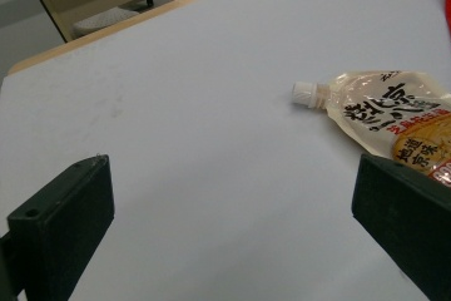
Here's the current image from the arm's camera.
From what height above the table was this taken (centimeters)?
Approx. 15.9 cm
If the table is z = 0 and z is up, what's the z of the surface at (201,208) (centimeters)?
Approx. 0.0 cm
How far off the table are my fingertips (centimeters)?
Approx. 6.9 cm
